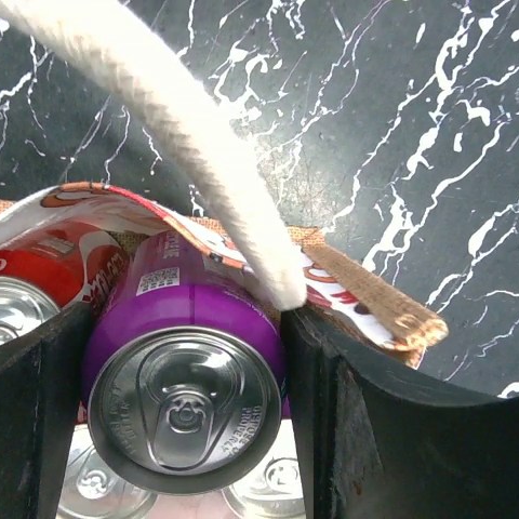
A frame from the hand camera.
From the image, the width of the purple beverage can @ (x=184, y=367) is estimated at 6 cm.
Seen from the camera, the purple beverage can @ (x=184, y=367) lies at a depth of 11 cm.
